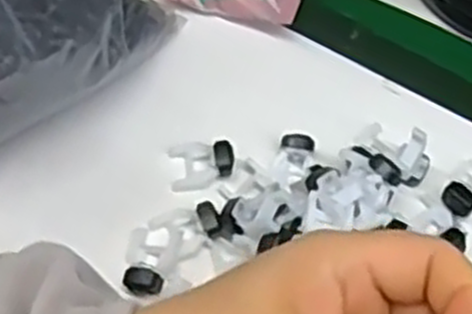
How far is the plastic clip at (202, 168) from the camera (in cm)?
37.0
